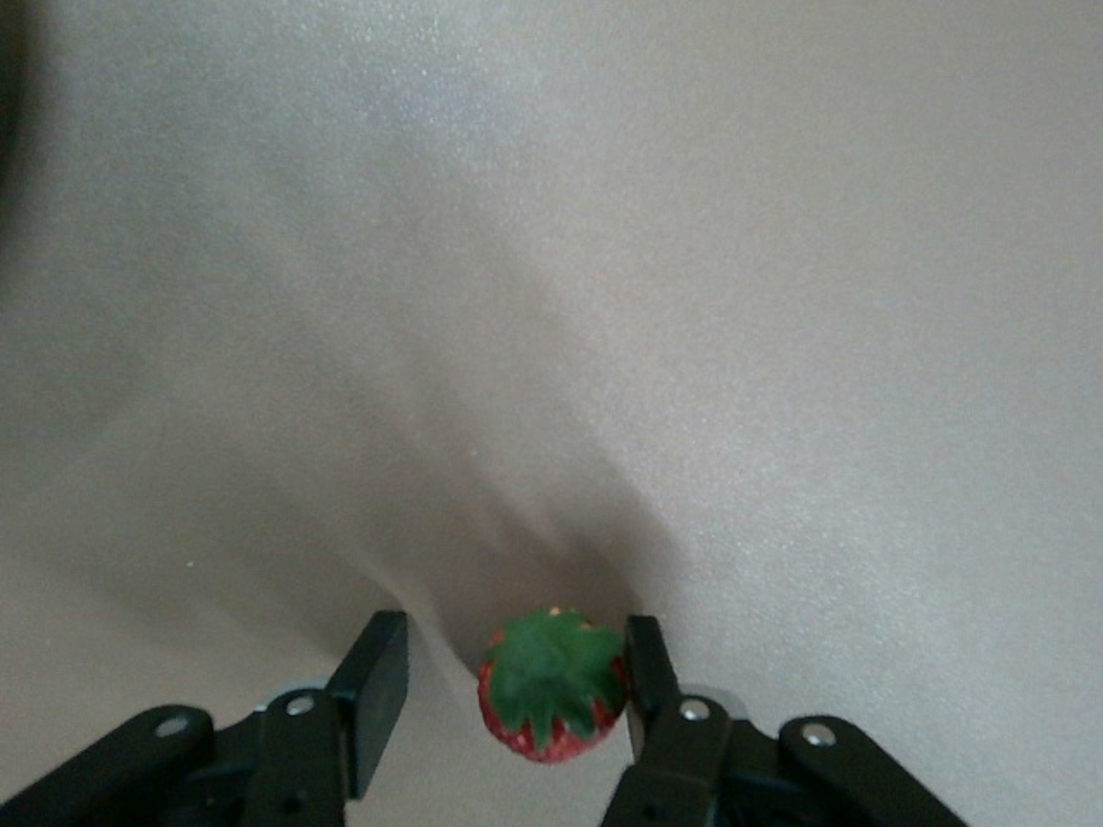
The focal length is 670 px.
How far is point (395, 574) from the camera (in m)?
0.150
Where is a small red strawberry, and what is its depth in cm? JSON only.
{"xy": [552, 695], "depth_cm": 13.2}
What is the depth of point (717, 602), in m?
0.154
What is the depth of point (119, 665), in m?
0.151
